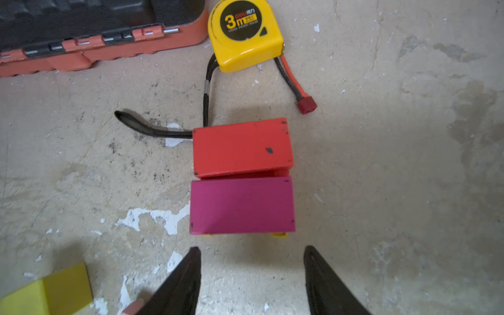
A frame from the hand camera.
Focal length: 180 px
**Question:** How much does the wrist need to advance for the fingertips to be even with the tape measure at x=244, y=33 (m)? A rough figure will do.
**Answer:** 0.11

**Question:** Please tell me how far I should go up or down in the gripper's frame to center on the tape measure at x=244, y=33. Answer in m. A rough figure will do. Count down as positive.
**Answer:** -0.11

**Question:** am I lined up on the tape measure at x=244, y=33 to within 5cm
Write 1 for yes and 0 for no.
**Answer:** 0

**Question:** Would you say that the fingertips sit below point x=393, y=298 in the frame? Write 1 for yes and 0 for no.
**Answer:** 0

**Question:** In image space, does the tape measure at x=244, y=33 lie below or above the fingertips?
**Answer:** above

